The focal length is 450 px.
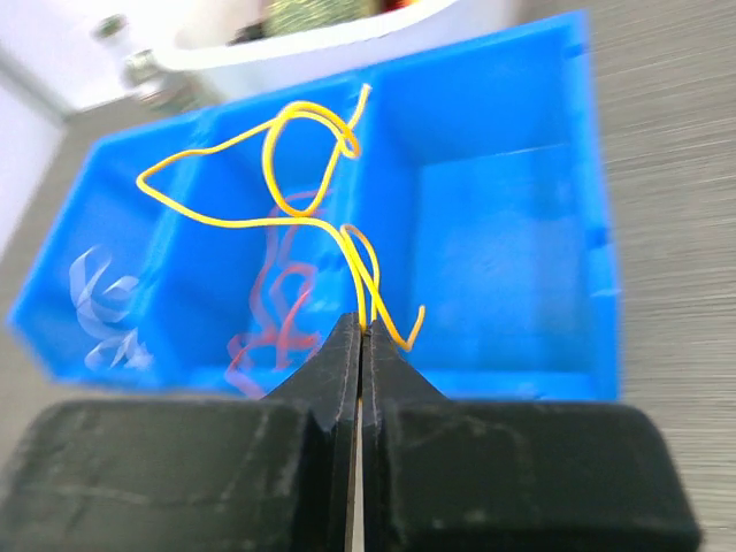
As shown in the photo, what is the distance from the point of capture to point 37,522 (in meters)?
0.030

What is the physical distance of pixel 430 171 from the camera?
16.01 inches

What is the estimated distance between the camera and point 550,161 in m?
0.365

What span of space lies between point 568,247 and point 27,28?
2.816 ft

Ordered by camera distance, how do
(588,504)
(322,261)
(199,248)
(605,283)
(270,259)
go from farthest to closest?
(270,259) → (199,248) → (322,261) → (605,283) → (588,504)

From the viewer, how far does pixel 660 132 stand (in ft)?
1.134

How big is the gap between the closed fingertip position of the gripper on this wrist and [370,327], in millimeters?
16

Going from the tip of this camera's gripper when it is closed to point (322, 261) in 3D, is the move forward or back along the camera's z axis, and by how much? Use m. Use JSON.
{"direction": "forward", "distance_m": 0.117}

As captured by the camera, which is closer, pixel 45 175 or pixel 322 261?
pixel 322 261

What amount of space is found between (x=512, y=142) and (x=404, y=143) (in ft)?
0.305

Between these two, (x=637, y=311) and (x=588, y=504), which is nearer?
(x=588, y=504)

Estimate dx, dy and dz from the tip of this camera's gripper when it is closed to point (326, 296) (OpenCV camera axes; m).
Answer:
(-0.022, -0.006, 0.105)

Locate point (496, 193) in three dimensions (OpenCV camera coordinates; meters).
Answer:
(0.105, -0.068, 0.372)

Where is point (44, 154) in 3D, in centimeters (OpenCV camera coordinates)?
(-56.1, -20.8, 76.7)

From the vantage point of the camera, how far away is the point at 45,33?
70.4 cm

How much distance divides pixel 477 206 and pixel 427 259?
61mm

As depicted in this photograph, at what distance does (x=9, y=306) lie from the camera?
1.873ft

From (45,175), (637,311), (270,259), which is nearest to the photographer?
(637,311)

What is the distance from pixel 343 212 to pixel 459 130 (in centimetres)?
15.9

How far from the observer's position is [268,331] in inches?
15.44

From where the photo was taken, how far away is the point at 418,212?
38.3 centimetres

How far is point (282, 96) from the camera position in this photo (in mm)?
373

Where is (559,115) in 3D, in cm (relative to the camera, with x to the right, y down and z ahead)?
(14.7, -12.4, 34.7)

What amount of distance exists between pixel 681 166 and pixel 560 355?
0.560ft

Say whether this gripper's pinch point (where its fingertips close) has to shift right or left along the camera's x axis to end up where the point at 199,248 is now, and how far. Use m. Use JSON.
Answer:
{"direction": "left", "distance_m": 0.130}

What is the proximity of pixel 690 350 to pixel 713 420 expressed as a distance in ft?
0.136

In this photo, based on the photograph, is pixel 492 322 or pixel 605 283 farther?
pixel 492 322
